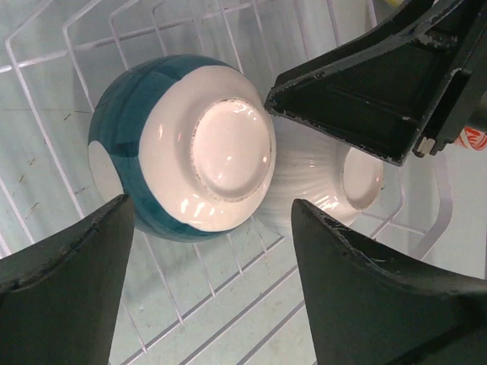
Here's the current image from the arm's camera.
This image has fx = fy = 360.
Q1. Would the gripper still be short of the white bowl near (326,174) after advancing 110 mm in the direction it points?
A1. No

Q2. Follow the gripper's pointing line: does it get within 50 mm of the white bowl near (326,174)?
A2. No

